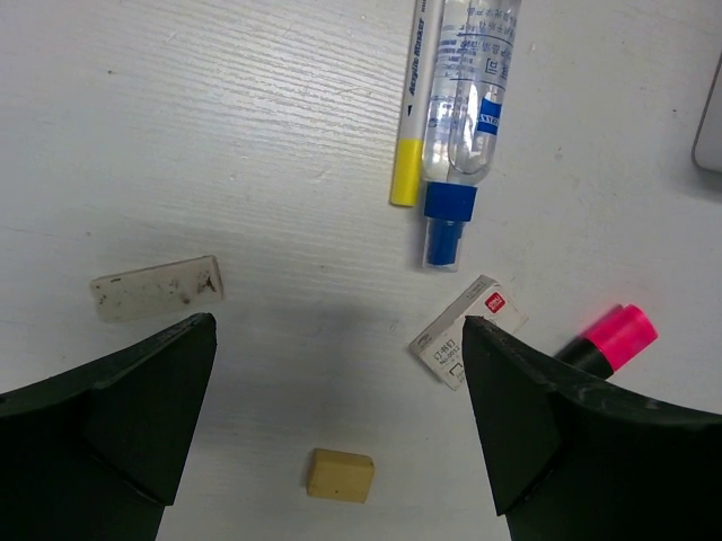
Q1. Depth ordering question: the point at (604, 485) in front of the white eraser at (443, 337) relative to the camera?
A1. yes

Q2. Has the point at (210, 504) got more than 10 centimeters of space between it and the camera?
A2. yes

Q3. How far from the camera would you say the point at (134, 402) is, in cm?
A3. about 9.6 centimeters

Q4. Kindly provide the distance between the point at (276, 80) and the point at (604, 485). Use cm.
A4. about 19.1 centimeters

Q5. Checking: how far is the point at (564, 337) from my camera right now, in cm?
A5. about 25.1 centimeters

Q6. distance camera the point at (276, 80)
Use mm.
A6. about 197 millimeters

